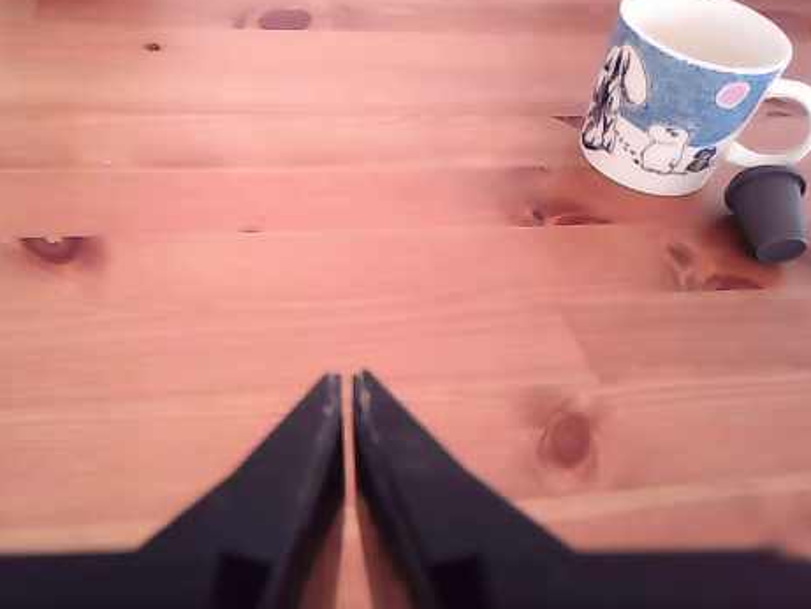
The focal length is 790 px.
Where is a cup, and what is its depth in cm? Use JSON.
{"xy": [692, 60], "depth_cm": 36.8}
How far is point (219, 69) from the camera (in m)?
0.439
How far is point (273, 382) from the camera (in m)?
0.296
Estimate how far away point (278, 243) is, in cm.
34.8
